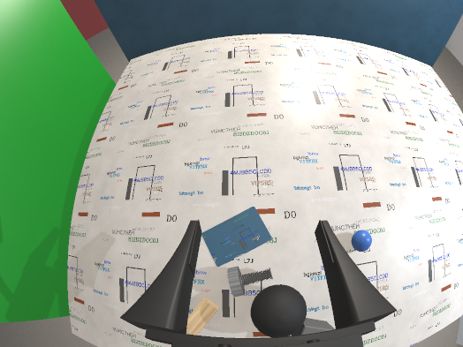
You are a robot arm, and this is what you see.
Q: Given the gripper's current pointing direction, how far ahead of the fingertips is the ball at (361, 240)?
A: The ball at (361, 240): 4.9 cm.
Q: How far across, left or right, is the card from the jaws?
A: From here, 2.2 cm left.
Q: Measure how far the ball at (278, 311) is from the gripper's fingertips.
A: About 11.3 cm from the ball at (278, 311).
